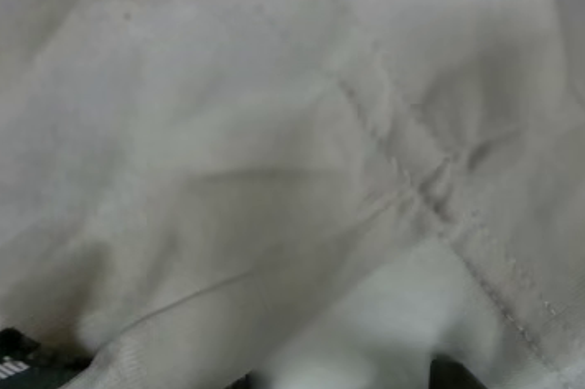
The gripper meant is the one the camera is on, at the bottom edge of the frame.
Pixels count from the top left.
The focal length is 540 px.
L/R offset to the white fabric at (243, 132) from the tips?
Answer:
Approximately 15 mm to the left.
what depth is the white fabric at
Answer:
Somewhere near 76 mm.
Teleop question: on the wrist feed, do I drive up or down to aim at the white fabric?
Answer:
Go up to aim at the white fabric.
